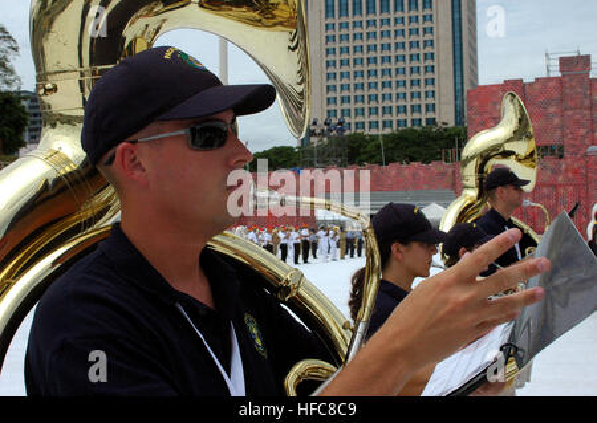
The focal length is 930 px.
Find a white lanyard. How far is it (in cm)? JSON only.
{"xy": [235, 362], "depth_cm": 130.3}
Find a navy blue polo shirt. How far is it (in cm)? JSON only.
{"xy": [158, 330], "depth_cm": 122.6}
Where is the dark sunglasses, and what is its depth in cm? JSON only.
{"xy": [195, 135], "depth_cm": 130.5}
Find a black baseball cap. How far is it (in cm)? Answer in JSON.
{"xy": [159, 97], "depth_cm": 127.1}
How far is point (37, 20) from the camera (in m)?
1.549
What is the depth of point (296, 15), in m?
1.729
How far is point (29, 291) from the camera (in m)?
1.498
